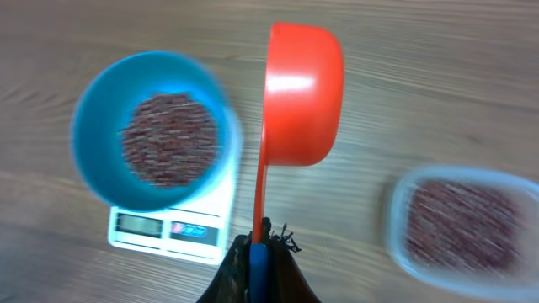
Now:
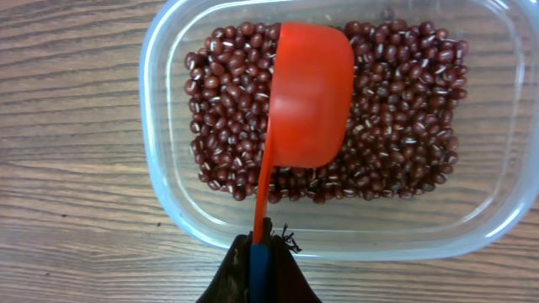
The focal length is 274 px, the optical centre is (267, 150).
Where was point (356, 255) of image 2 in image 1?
out of view
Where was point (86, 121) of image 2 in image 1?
[306, 203]
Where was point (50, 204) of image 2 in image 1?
hidden
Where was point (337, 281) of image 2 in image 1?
out of view
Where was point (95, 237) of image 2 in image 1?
hidden
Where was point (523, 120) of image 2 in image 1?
out of view
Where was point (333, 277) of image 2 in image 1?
out of view
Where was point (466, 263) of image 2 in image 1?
out of view
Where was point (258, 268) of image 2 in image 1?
on the gripper
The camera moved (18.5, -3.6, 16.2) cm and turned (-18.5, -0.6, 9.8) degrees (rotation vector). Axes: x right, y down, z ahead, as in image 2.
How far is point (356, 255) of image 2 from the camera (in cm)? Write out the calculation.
In image 1: out of view, so can't triangulate
Depth: about 19.6 cm
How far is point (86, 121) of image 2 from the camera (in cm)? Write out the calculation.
In image 1: (306, 203)
Lens distortion: small
Without the rotation = (306, 203) rotated by (18.5, 0.6, -9.8) degrees = (310, 106)
Disparity in x = 310 - 86 = 224 px
Pixels from centre = 310 - 267 = 43 px
Depth = (focal length * move right - pixels from centre * move ahead) / disparity = (274 * 18.5 - 43 * 16.2) / 224 = (5069 - 696.6) / 224 = 4372.4 / 224 = 19.5 cm
